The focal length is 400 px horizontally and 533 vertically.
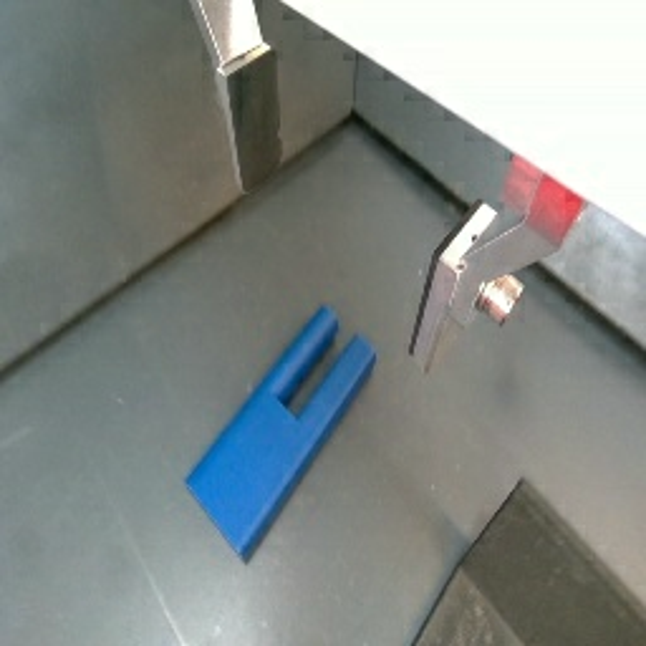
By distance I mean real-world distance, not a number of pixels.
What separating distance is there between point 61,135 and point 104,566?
0.547 ft

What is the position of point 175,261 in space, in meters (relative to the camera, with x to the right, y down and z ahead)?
(-0.089, -0.030, 0.249)

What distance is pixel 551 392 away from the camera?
219mm

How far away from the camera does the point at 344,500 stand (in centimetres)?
18.9

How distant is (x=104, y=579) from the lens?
17.1cm

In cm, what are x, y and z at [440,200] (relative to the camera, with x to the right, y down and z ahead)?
(9.0, -6.6, 28.3)

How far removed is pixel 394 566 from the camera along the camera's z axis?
17.8 centimetres

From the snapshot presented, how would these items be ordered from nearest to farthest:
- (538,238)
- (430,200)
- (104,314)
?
(538,238) < (104,314) < (430,200)

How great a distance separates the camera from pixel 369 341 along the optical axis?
22.9 centimetres

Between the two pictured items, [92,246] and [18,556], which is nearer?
[18,556]

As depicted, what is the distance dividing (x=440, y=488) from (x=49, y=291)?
0.22 m

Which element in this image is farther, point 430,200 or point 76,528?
point 430,200

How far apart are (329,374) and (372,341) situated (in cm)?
4.0

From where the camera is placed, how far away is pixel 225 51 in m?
0.13

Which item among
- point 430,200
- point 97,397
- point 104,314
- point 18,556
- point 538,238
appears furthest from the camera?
point 430,200

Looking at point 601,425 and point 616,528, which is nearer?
point 616,528

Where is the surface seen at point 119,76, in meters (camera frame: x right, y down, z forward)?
(-0.111, -0.105, 0.222)

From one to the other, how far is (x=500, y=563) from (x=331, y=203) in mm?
192

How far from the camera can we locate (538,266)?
251 mm

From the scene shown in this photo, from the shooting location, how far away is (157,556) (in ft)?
0.58

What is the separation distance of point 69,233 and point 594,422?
297 millimetres

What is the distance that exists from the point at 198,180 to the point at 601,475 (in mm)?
260

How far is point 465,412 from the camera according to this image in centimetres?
21.2
